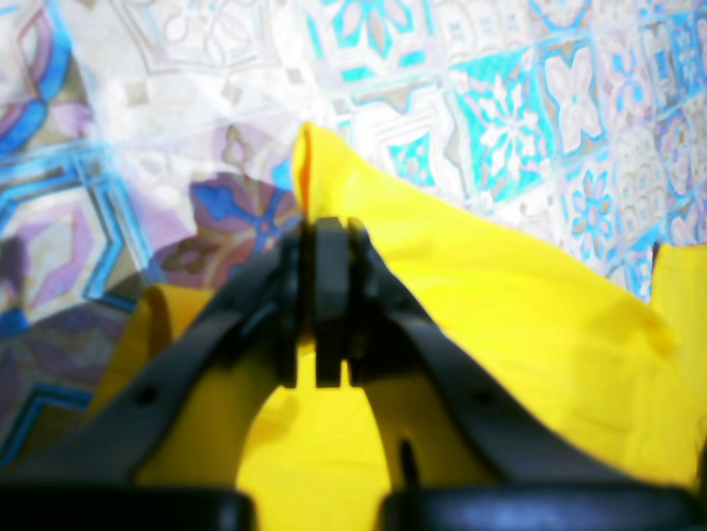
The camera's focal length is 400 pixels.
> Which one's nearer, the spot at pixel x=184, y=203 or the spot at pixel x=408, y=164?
the spot at pixel x=184, y=203
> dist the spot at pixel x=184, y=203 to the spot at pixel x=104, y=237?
29 mm
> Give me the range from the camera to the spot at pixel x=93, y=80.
124 mm
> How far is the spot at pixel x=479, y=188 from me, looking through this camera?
240 mm
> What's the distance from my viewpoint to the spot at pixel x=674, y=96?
430 mm
